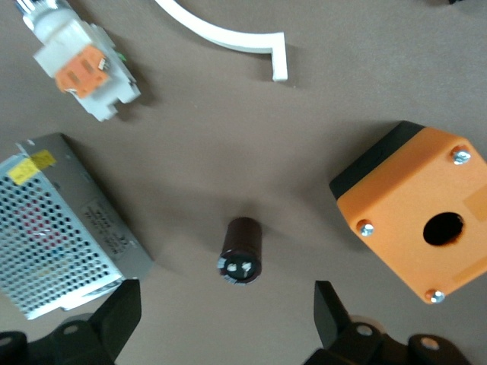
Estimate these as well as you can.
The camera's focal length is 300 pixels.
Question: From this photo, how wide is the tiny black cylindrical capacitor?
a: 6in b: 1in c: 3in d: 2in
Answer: b

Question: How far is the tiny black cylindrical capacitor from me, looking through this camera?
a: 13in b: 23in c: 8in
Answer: c

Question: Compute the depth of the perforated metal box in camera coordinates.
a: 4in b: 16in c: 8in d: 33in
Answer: c

